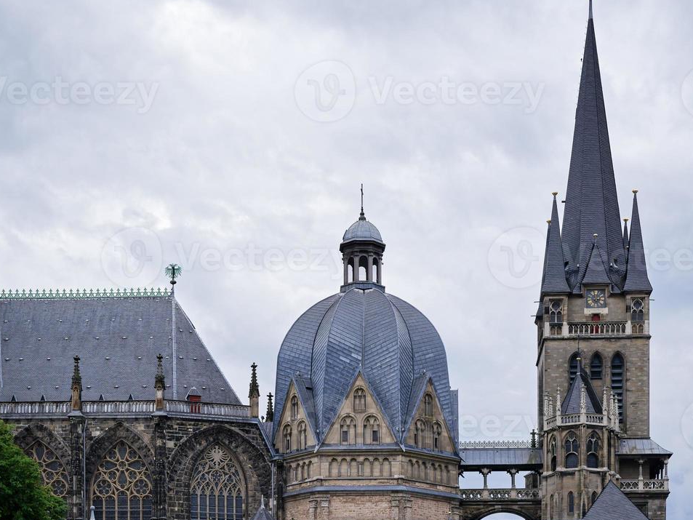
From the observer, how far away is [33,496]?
212ft

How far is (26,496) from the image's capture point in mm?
64418

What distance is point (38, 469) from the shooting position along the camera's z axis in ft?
220

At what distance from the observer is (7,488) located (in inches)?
2486

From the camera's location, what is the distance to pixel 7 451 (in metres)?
64.4

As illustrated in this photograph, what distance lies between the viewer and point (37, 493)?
64.7 meters
